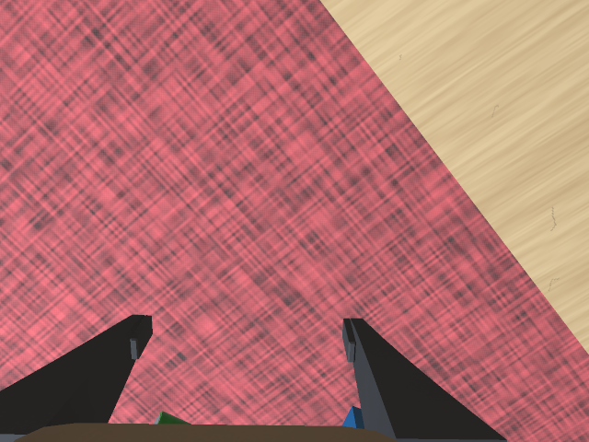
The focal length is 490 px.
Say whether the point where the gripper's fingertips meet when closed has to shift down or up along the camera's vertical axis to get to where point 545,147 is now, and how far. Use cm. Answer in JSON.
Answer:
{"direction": "up", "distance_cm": 6.5}

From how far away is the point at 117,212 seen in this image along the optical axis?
19.7 cm

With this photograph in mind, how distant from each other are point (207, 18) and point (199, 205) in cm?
7.0

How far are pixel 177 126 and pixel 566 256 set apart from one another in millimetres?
168

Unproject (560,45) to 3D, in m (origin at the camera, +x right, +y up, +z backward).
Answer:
(0.098, 0.065, -0.180)

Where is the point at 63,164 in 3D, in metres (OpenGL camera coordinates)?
(-0.091, 0.022, -0.191)

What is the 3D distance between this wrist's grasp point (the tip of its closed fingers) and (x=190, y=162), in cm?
6.8

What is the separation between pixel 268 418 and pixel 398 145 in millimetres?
136

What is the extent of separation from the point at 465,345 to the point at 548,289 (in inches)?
1.67

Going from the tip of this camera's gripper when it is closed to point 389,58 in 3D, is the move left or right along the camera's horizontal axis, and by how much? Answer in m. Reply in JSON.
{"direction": "right", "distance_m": 0.052}

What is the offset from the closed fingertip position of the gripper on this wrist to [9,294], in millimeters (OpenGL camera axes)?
(-105, 6, -36)

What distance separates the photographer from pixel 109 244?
201 millimetres

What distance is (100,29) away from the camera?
17.8 cm

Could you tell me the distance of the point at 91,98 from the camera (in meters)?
0.184

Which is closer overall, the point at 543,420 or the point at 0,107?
the point at 0,107

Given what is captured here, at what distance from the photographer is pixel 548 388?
220 mm

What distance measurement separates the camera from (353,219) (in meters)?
0.198

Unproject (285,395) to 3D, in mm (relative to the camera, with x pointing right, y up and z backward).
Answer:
(-4, -79, -221)

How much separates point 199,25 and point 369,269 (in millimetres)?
116

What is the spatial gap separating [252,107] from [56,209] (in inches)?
3.53

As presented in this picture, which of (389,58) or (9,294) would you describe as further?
(9,294)

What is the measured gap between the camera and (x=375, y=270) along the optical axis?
8.04 inches

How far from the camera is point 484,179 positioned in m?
0.194

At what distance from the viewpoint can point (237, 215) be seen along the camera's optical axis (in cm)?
19.7
